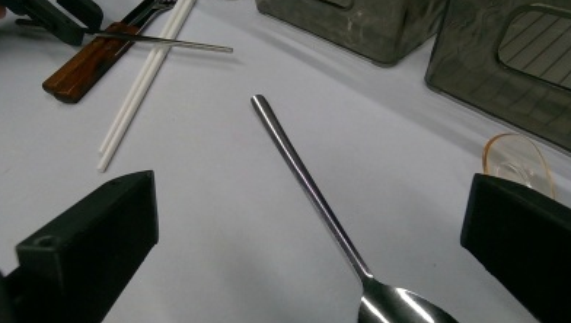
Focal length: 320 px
Q1. Work out how far the point at <146, 2> is from the camera's viewpoint. (Unit: centimetres) Leave out the unit.
A1. 32.0

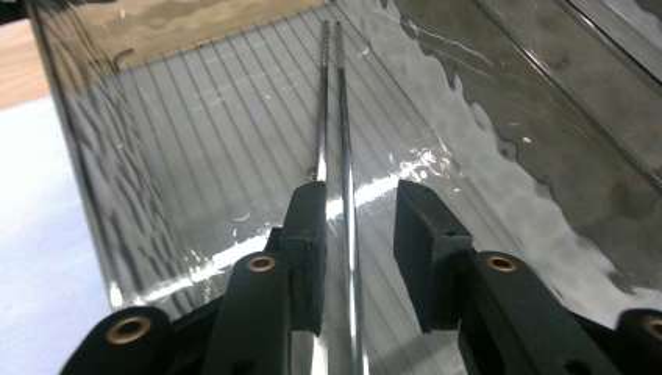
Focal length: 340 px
Q2. Work out how far the chopsticks at pixel <344, 121> is from the camera's viewpoint. (Unit: centimetres) Leave out the unit.
A2. 19.6

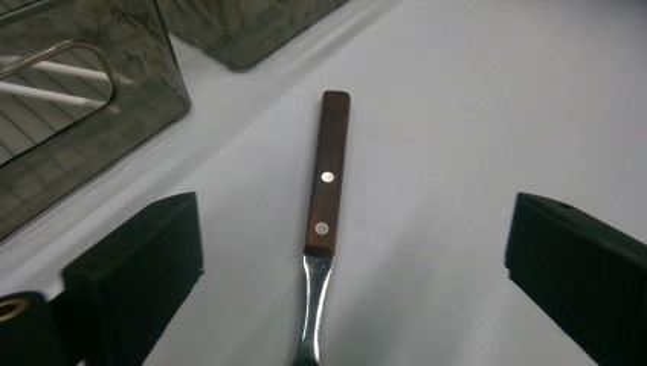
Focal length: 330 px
Q3. Work out how far the wood-handled utensil at pixel <327, 179> is from the camera's viewpoint. (Unit: centimetres) Leave out the unit.
A3. 15.8

